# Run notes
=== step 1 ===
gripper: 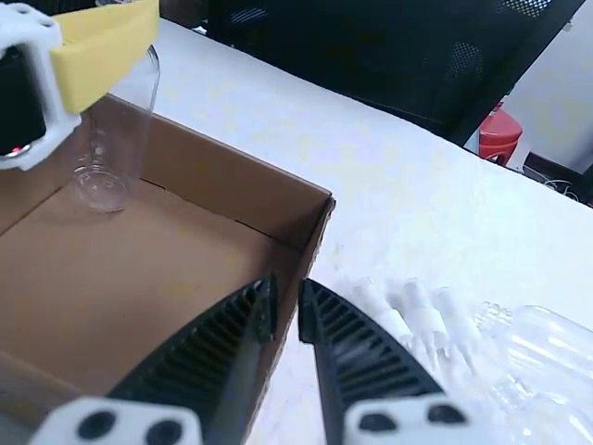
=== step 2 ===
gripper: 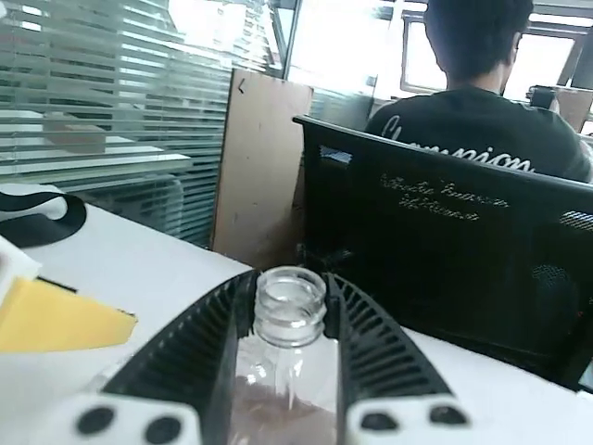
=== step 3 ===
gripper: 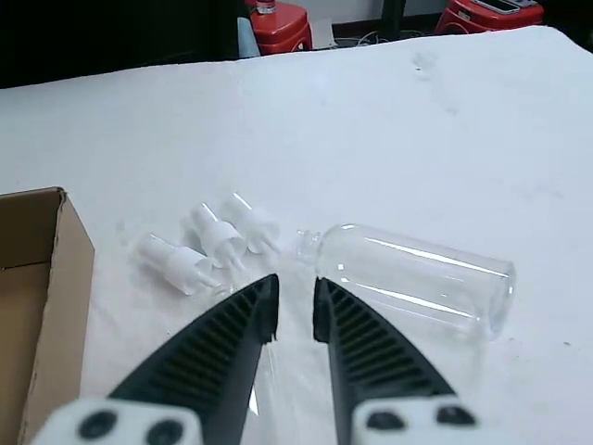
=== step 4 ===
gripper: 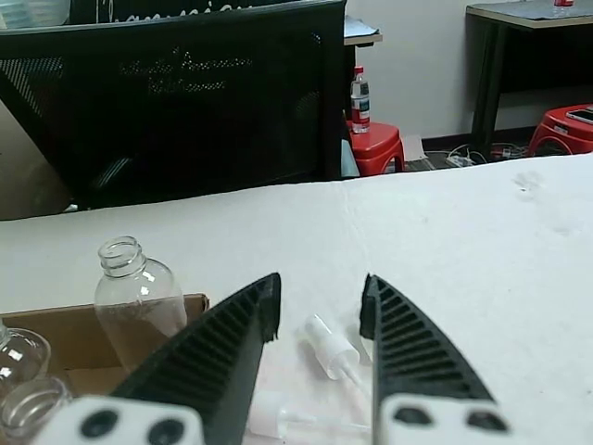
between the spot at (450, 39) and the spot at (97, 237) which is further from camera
The spot at (450, 39).

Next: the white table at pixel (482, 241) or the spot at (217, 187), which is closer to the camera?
The white table at pixel (482, 241).

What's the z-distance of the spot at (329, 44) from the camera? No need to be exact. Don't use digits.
Fifty centimetres.

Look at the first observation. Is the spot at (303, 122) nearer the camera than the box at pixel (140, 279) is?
No.

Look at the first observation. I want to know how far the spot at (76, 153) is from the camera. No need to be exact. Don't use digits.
Twenty-four centimetres.

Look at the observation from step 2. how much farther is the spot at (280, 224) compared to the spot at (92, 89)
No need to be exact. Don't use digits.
Thirty centimetres.

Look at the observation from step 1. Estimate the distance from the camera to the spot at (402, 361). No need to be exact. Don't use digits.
Nine centimetres.

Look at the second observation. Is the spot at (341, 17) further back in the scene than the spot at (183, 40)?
Yes.

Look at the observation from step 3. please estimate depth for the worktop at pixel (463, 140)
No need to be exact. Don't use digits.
Thirty-three centimetres.

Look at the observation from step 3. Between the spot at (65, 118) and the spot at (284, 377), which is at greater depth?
The spot at (65, 118).

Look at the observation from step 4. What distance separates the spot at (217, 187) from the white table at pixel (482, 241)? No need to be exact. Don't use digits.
Thirty-eight centimetres.

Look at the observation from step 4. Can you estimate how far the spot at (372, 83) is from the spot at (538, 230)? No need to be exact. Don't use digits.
One hundred thirty-six centimetres.

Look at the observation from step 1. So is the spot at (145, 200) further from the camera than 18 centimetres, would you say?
Yes.

